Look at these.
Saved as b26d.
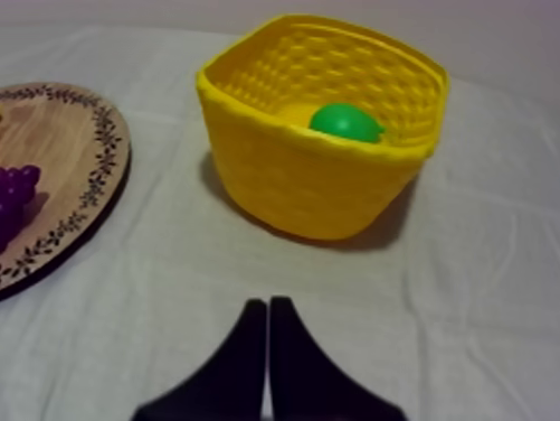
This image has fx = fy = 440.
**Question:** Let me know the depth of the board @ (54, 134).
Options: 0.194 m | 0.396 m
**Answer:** 0.396 m

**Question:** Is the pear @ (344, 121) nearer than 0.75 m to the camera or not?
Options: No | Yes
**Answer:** Yes

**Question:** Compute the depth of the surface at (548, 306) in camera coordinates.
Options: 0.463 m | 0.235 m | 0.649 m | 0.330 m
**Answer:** 0.330 m

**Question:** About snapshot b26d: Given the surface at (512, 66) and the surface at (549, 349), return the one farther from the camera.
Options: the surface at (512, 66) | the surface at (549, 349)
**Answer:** the surface at (512, 66)

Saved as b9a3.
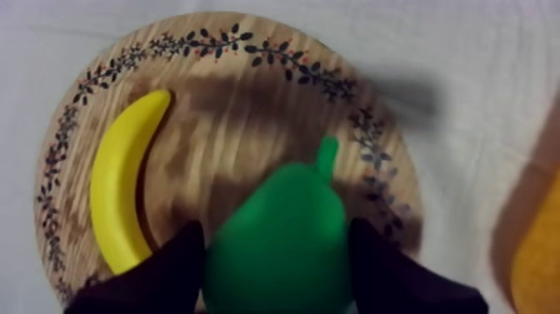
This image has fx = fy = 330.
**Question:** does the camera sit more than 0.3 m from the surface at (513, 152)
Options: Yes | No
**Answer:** No

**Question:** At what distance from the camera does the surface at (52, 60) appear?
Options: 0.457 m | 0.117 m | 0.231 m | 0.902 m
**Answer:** 0.231 m

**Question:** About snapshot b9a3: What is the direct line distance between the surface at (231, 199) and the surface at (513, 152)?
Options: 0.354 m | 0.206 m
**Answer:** 0.206 m

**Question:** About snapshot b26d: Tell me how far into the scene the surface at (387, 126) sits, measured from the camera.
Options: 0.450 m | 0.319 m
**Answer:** 0.450 m

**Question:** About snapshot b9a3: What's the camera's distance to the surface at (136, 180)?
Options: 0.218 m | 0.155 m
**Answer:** 0.218 m

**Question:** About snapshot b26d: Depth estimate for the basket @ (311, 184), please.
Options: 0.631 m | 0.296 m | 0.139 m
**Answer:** 0.296 m

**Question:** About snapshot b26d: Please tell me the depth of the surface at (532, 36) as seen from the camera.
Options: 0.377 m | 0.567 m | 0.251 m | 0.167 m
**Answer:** 0.567 m

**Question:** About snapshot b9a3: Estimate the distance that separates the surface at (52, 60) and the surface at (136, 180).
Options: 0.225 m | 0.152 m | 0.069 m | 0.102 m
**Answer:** 0.152 m

